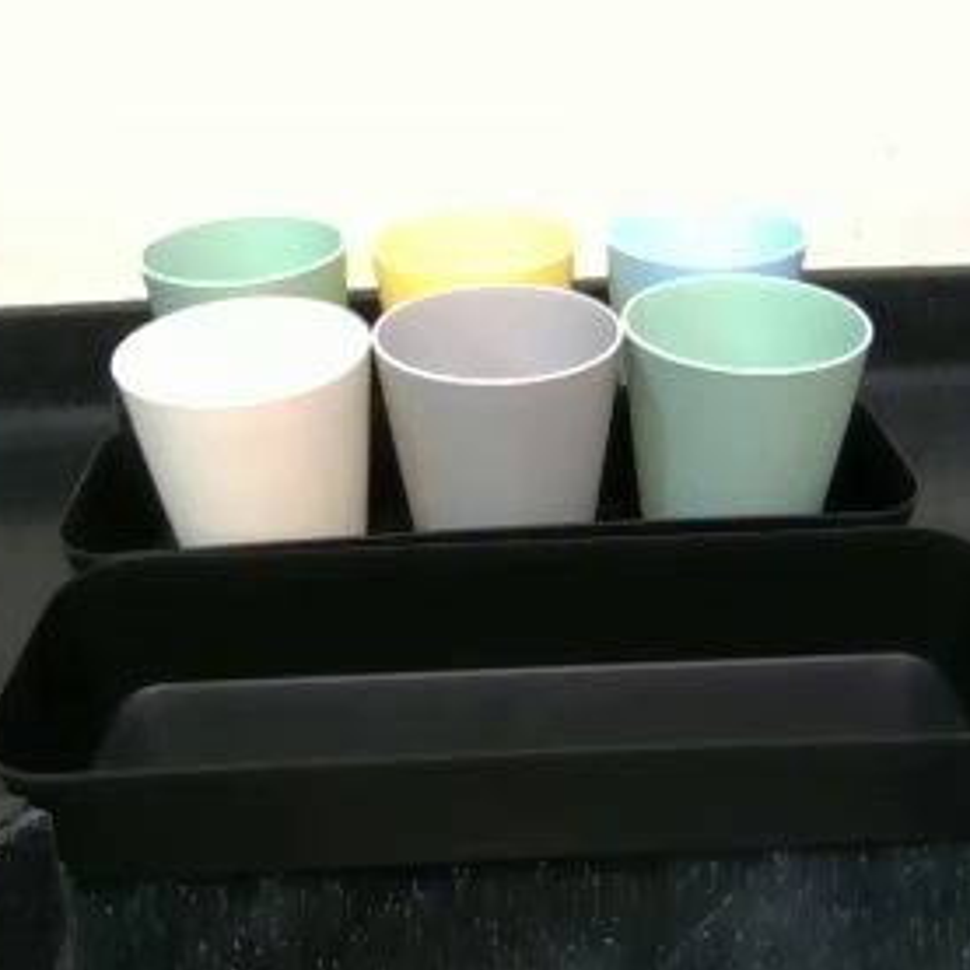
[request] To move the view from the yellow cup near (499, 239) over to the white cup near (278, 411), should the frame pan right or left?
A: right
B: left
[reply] B
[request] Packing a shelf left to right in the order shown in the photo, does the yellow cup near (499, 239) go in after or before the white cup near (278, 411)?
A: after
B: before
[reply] A
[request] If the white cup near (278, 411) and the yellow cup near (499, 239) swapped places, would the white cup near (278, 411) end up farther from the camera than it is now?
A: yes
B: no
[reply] A
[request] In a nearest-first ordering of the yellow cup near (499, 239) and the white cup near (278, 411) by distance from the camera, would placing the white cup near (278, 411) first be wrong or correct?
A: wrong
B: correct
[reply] B
